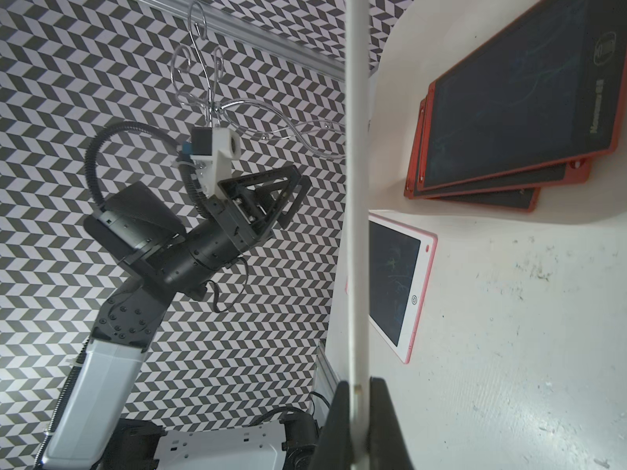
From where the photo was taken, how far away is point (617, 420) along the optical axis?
155 millimetres

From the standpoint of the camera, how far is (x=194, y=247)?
32.1 cm

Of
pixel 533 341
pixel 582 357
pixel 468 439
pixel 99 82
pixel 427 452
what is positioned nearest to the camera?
pixel 582 357

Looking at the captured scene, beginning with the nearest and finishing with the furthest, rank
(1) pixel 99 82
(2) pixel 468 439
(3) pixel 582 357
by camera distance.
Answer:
(3) pixel 582 357 < (2) pixel 468 439 < (1) pixel 99 82

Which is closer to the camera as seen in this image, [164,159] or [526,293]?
[526,293]

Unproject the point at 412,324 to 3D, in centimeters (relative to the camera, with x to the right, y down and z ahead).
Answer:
(13.9, 11.6, 35.3)

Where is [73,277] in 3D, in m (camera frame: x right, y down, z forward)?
(-0.537, 0.091, 0.642)

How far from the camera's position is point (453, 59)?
0.345 metres

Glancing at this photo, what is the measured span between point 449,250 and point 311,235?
50.2 centimetres

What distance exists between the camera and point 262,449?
0.436m

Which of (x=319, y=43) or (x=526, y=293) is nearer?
(x=526, y=293)

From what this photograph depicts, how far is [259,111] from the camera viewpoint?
704 mm

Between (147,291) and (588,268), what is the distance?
1.375 feet

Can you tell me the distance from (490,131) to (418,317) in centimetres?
22.5

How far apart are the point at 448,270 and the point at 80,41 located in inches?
31.93

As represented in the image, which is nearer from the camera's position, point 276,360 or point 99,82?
point 99,82

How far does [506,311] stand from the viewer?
234mm

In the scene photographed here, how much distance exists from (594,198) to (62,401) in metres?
0.573

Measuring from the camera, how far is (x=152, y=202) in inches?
12.91

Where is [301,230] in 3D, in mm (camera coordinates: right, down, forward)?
(-31, -11, 772)

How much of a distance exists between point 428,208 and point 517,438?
0.246 metres

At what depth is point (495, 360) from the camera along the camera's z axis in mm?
239

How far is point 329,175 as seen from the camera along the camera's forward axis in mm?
769
